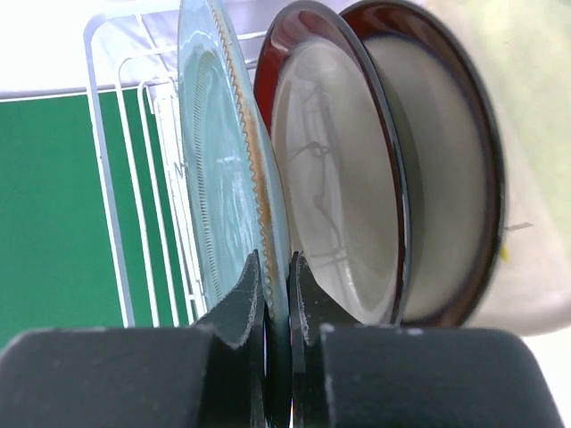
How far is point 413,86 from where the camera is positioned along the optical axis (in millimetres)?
170

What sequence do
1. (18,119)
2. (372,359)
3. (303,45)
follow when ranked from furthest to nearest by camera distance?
1. (18,119)
2. (303,45)
3. (372,359)

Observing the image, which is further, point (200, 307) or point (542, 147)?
point (200, 307)

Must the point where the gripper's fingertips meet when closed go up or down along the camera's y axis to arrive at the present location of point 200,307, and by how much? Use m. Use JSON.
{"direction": "down", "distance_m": 0.059}

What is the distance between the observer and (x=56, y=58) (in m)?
0.26

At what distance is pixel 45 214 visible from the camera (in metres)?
0.28

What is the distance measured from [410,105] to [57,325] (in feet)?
0.96

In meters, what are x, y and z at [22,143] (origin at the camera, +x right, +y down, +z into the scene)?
(-0.213, -0.058, 0.281)

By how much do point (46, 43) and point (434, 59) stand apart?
10.01 inches

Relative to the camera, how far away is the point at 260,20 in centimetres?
25.0

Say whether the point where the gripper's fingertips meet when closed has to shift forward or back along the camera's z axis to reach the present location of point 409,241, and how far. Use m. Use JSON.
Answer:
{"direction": "back", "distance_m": 0.028}

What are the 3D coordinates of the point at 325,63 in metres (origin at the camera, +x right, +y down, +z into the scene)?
(0.022, -0.082, 0.189)

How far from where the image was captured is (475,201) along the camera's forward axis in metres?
0.14

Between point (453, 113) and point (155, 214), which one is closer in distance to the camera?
point (453, 113)

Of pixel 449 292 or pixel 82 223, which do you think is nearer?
pixel 449 292

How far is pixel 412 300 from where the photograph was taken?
18.8 centimetres

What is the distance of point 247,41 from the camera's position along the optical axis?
10.52 inches

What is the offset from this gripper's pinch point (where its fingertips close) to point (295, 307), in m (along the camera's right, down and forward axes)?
(0.005, 0.003, -0.058)

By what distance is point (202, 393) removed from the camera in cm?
3.6

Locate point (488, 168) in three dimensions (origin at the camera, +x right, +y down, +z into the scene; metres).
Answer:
(0.079, -0.018, 0.133)

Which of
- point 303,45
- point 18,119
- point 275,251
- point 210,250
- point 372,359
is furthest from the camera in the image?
point 18,119

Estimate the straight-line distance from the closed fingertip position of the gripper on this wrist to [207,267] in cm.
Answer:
12.6

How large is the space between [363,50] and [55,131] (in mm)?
275

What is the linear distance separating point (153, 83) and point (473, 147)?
27.3cm

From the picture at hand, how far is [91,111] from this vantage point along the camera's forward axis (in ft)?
0.68

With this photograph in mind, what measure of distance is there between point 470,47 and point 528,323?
0.16 metres
